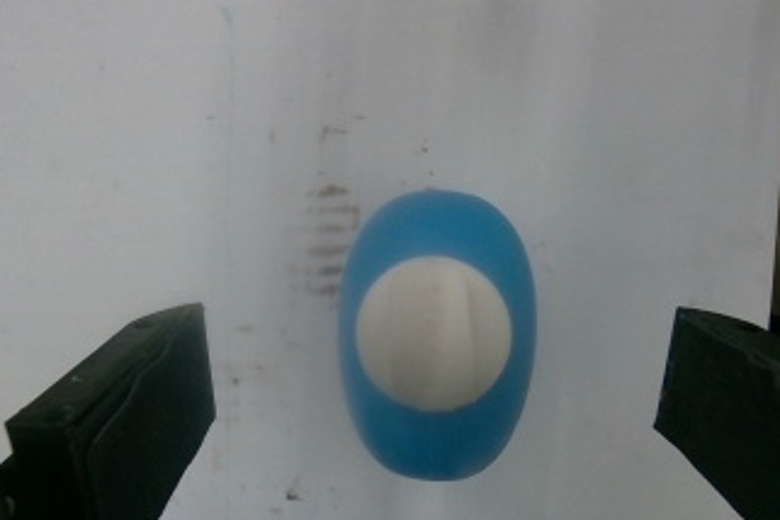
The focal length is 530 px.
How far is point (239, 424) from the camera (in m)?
0.315
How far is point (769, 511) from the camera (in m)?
0.073
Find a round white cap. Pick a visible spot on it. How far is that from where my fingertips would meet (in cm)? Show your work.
Where the fingertips would meet: at (427, 326), depth ~ 11.4 cm
Round white cap: at (431, 331), depth ~ 10.4 cm
Ahead = object depth - fingertip depth = 10.4 - 11.4 = -1.0 cm
Right of the fingertips ~ 0.0 cm
Down from the fingertips ~ 0.0 cm
Distance = sqrt(ahead**2 + right**2 + down**2) = sqrt((-1.0)**2 + 0.0**2 + 0.0**2) = 1.0 cm
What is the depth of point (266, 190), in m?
0.307
